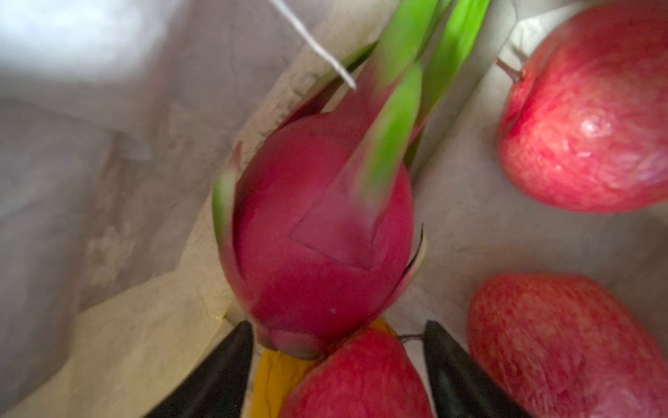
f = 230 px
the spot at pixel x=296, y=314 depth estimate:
8.4 cm
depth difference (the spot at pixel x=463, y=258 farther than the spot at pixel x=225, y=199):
5.2 cm
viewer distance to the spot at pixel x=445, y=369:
7.7 cm
